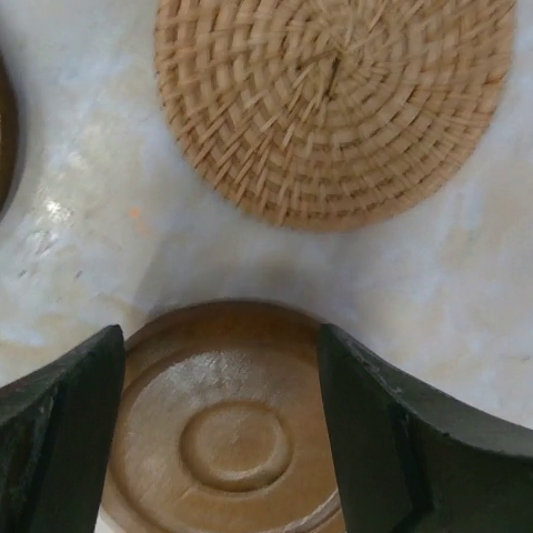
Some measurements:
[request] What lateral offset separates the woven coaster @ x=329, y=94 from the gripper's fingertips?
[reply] 0.031 m right, approximately.
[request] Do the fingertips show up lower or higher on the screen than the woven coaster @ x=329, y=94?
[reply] The fingertips are lower in the frame.
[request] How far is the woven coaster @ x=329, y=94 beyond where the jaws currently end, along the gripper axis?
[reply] Something like 0.043 m.
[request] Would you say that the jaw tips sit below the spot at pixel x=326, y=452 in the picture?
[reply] No.
